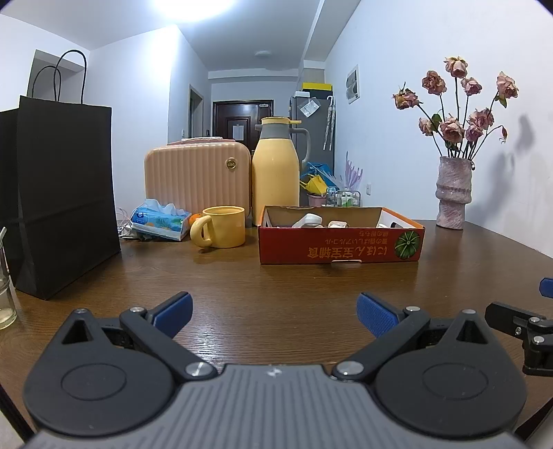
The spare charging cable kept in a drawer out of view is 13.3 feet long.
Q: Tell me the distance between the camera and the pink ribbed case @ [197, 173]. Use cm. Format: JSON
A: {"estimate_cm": 66.7}
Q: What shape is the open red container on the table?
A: Rectangular and shallow
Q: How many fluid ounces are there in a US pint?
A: 16 fluid ounces
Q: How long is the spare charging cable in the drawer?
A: The spare charging cable is 13.3 feet long.
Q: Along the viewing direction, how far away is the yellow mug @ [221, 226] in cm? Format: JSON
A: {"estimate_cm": 53.9}
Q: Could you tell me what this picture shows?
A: A black gripper with blue-tipped parts reaches over a brown wooden table that holds a bag, a mug, a ribbed case, a jug, an open container and a vase of dried-looking flowers in a white-walled room.
